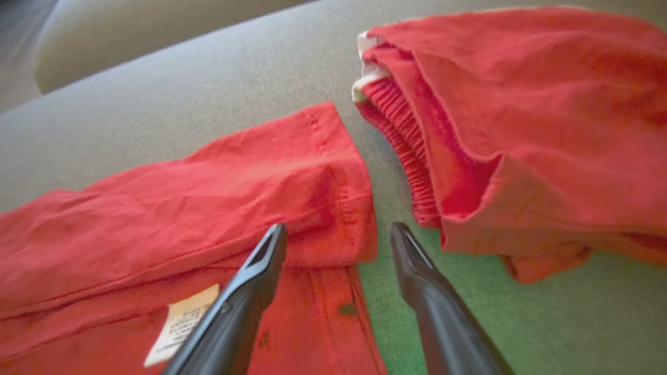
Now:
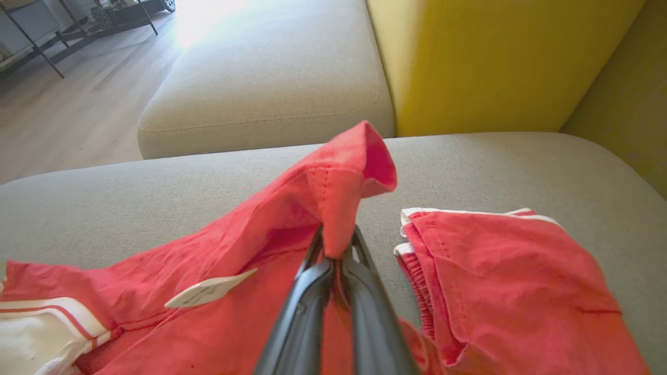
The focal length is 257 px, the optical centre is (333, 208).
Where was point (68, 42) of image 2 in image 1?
out of view
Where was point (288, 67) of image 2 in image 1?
out of view
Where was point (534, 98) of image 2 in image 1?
out of view
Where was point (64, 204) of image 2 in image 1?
out of view
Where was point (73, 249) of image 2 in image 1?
out of view
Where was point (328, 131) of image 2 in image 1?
hidden
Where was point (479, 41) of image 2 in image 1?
out of view
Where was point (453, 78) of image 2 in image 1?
out of view
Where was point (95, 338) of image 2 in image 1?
out of view
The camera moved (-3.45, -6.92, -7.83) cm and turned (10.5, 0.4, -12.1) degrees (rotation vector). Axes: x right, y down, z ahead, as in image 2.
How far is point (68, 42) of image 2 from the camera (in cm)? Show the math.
Same point in image 1: out of view, so can't triangulate
Estimated depth: about 200.4 cm
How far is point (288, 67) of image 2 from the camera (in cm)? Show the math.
Same point in image 1: out of view, so can't triangulate
Estimated depth: about 55.3 cm
